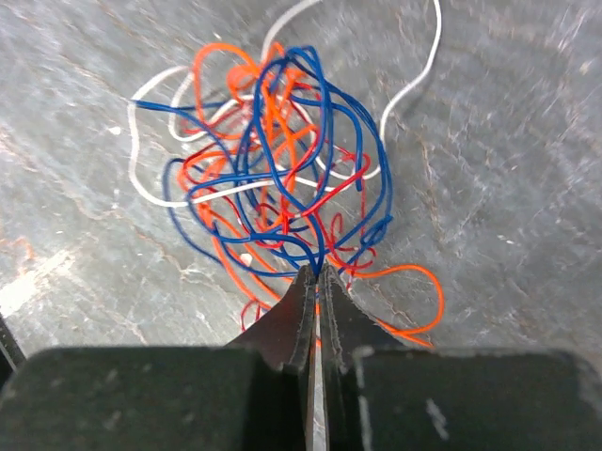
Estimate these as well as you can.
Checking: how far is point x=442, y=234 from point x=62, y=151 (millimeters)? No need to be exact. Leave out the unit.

207

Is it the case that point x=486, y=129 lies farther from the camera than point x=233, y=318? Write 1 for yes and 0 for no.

0

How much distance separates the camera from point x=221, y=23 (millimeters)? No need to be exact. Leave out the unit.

203

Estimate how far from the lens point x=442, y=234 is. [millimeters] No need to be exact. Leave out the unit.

190

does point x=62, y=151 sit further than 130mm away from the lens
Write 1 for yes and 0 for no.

1

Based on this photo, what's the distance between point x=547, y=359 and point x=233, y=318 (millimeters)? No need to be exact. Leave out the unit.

196

